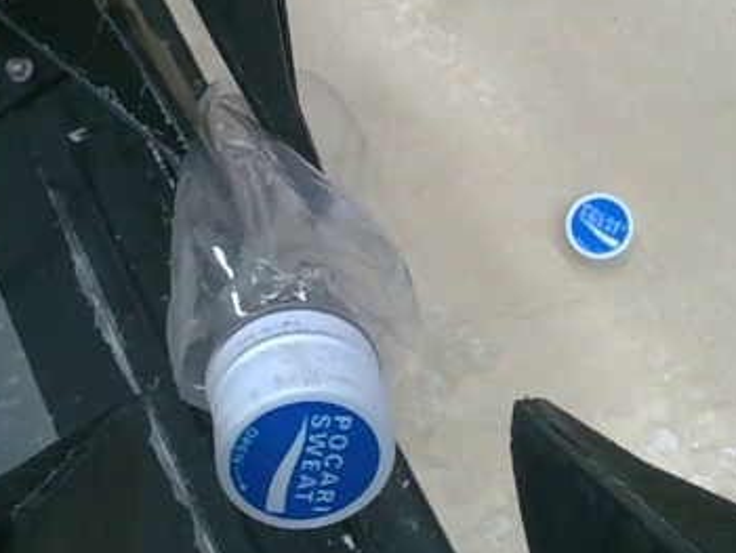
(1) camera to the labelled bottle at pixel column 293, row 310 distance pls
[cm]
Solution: 16.3 centimeters
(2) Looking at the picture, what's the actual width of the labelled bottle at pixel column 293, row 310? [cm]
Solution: 5.2 centimeters
